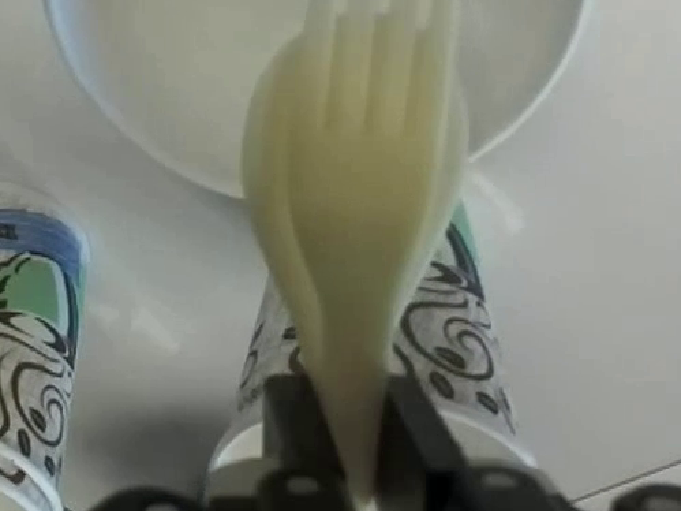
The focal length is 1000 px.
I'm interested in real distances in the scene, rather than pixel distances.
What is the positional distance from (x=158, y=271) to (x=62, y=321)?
0.196ft

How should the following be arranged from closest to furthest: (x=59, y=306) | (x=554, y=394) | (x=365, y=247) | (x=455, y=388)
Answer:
(x=365, y=247) < (x=455, y=388) < (x=59, y=306) < (x=554, y=394)

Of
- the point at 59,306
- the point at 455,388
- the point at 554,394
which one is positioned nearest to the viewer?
the point at 455,388

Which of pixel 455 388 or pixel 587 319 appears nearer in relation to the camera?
pixel 455 388

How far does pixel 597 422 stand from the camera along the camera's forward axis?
1.415ft

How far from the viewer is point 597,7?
29.8 centimetres

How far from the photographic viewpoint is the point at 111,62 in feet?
0.592

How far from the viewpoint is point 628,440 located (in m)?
0.439

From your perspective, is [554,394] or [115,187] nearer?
[115,187]

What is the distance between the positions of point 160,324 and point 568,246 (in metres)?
0.155

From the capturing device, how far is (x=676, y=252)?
0.364 metres

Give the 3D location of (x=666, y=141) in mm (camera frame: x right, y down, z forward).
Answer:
(98, -34, 331)

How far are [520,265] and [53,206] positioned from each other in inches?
6.57

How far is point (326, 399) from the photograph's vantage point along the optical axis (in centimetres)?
16.9

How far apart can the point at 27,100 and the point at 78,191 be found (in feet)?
0.136

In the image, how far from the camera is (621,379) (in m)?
0.411

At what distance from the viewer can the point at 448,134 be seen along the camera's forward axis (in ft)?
0.603

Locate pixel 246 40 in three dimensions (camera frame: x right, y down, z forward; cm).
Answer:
(-2.1, -4.6, 21.9)

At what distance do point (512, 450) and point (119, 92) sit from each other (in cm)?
13.4

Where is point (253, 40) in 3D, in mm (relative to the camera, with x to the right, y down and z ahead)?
(-19, -47, 220)

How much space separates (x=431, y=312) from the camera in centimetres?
27.4

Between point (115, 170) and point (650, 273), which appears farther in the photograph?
point (650, 273)

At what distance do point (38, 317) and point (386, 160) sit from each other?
0.562 feet
